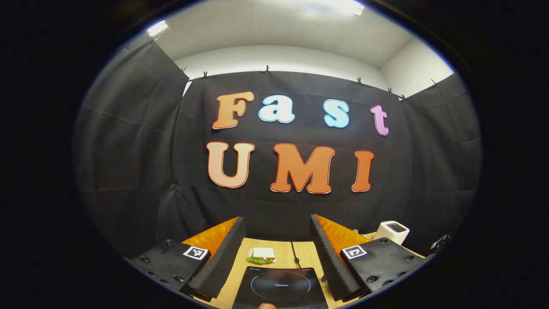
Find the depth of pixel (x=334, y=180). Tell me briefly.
It's about 733 mm away.
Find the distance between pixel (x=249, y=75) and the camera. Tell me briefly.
It's about 924 mm away.
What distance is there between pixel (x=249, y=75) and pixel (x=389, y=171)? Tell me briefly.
Estimated: 1346 mm.
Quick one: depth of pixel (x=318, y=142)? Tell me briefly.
About 759 mm.
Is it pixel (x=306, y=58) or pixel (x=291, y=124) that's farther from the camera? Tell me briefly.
Pixel (x=306, y=58) sits farther back.
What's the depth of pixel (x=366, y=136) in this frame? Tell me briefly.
Roughly 736 mm.
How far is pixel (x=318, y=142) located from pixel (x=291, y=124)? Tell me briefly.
Just about 200 mm.
